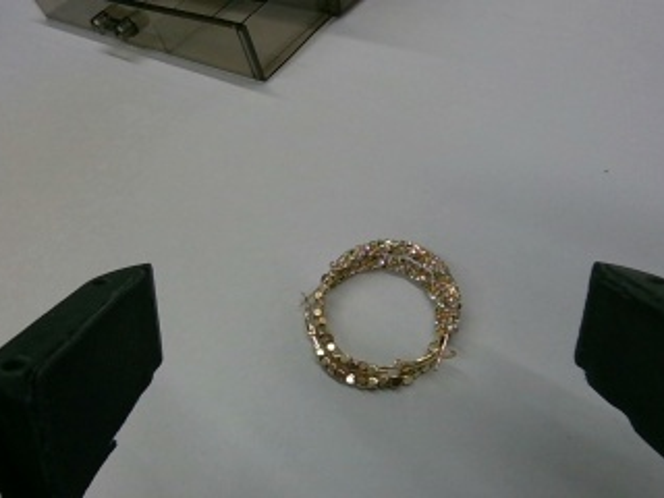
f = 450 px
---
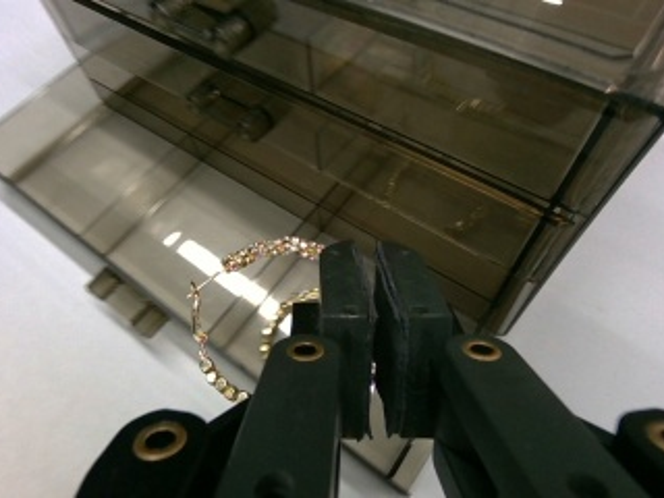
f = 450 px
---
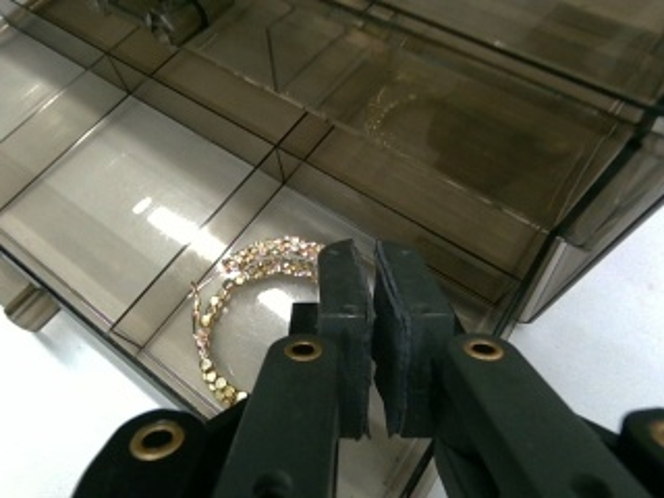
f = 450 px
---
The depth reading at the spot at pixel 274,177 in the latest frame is 14.5 centimetres.
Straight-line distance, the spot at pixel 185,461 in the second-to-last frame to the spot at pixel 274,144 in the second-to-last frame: 13.0 centimetres.
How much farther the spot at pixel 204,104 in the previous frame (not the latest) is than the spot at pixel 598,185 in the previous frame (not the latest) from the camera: 6.7 centimetres.
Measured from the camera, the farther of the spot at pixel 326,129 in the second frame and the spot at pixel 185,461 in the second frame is the spot at pixel 326,129 in the second frame.
